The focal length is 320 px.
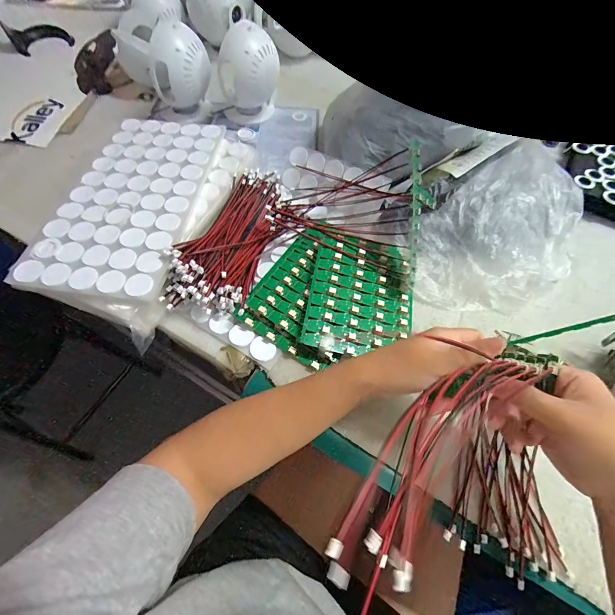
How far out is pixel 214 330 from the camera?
1.240ft

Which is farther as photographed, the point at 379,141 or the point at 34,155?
the point at 34,155

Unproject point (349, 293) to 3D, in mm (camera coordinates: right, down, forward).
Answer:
(50, -17, 382)

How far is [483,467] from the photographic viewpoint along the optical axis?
0.311 meters

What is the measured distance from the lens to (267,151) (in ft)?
1.816

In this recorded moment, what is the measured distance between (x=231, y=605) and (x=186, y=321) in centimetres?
27.3

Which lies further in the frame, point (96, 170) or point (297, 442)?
point (96, 170)

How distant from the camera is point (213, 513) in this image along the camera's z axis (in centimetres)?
31.7

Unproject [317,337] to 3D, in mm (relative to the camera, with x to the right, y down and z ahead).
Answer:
(11, 33, 353)

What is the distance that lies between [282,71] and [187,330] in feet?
1.735

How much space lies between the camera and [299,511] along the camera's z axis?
1.173 ft

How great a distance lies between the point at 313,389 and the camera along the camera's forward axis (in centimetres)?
31.2

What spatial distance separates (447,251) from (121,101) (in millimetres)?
617

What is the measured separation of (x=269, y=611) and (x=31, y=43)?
1009 millimetres

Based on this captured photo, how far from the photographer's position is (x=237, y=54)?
475 millimetres

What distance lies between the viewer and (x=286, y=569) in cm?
34.5

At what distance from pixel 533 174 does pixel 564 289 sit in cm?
15.7

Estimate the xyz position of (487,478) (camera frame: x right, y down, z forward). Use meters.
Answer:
(0.173, 0.164, 0.308)

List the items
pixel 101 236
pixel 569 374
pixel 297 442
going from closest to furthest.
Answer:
pixel 569 374 < pixel 297 442 < pixel 101 236

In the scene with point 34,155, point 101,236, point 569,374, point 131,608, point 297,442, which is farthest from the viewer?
point 34,155

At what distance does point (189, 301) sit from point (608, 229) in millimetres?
602

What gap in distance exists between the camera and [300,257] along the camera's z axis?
1.352ft

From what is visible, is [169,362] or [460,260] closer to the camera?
[460,260]
